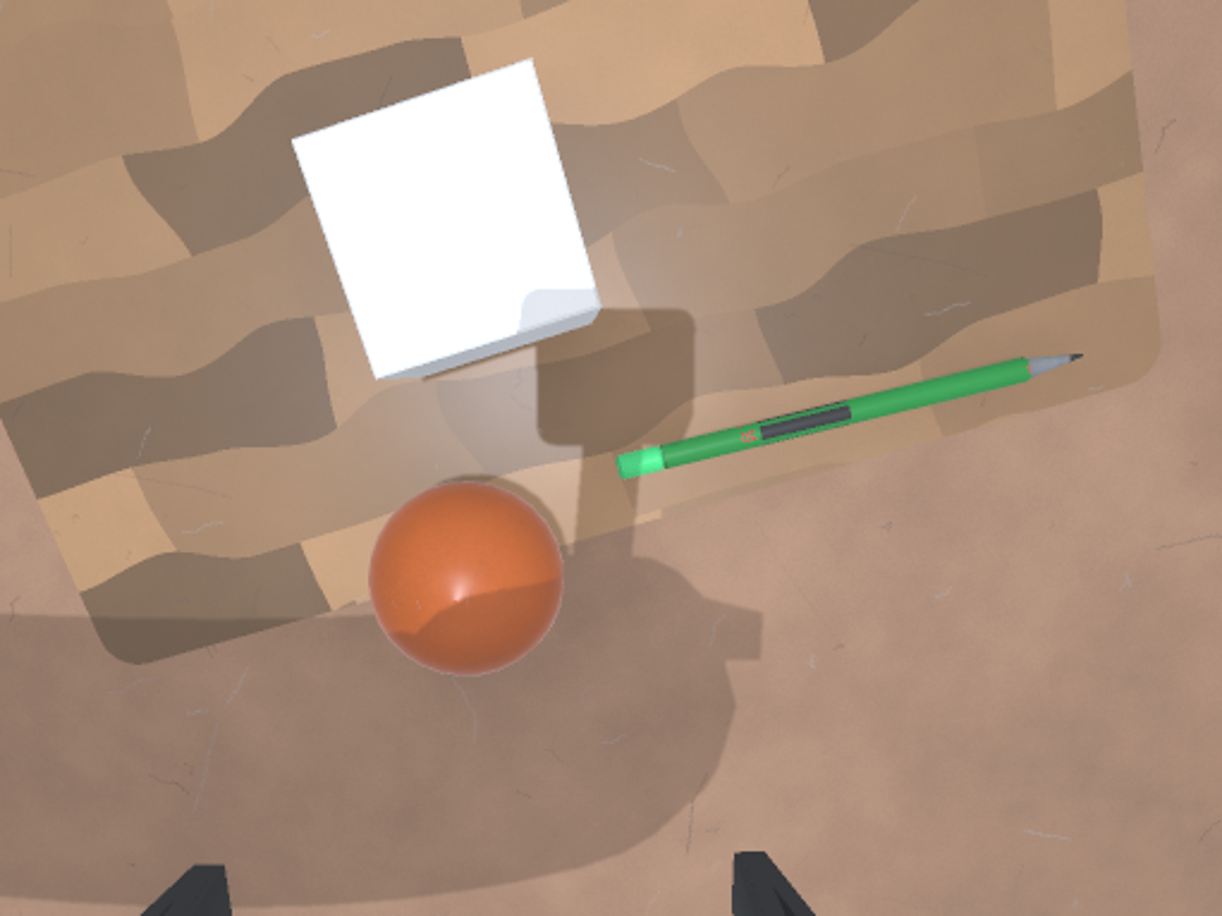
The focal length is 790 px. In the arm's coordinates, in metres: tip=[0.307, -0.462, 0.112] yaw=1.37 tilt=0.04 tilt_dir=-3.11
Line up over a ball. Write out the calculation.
Ball: at (465, 577)
Spot straight below the gripper: (524, 609)
Gap right in the image ≈ -0.015 m
Gap up in the image ≈ 0.011 m
Image right, in the arm's axes = (cos(yaw), sin(yaw)) = (cos(1.37), sin(1.37)) = (0.199, 0.980)
Image up, in the arm's axes = (-sin(yaw), cos(yaw)) = (-0.980, 0.199)
Move = gap right × image right + gap up × image up = -0.015 × (0.199, 0.980) + 0.011 × (-0.980, 0.199) = (-0.014, -0.013) m
New position = tip + move = (0.307, -0.462) + (-0.014, -0.013) = (0.293, -0.475) m
Distance to move = √((-0.014)² + (-0.013)²) = 0.019 m
Lined up before the move (within 0.02 m)? 0.019 < 0.02, so yes
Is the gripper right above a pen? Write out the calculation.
Pen: at (838, 414)
Spot straight below the gripper: (524, 609)
Gap right in the image ≈ 0.096 m
Gap up in the image ≈ 0.048 m
Image right, in the arm's axes = (cos(yaw), sin(yaw)) = (cos(1.37), sin(1.37)) = (0.199, 0.980)
Image up, in the arm's axes = (-sin(yaw), cos(yaw)) = (-0.980, 0.199)
Move = gap right × image right + gap up × image up = 0.096 × (0.199, 0.980) + 0.048 × (-0.980, 0.199) = (-0.028, 0.104) m
New position = tip + move = (0.307, -0.462) + (-0.028, 0.104) = (0.279, -0.358) m
Distance to move = √((-0.028)² + 0.104²) = 0.108 m
Lined up (within 0.02 m)? 0.108 ≥ 0.02, so no
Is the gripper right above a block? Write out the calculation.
Block: at (450, 223)
Spot straight below the gripper: (524, 609)
Gap right in the image ≈ -0.013 m
Gap up in the image ≈ 0.094 m
Image right, in the arm's axes = (cos(yaw), sin(yaw)) = (cos(1.37), sin(1.37)) = (0.199, 0.980)
Image up, in the arm's axes = (-sin(yaw), cos(yaw)) = (-0.980, 0.199)
Move = gap right × image right + gap up × image up = -0.013 × (0.199, 0.980) + 0.094 × (-0.980, 0.199) = (-0.095, 0.006) m
New position = tip + move = (0.307, -0.462) + (-0.095, 0.006) = (0.212, -0.456) m
Distance to move = √((-0.095)² + 0.006²) = 0.095 m
Lined up (within 0.02 m)? 0.095 ≥ 0.02, so no
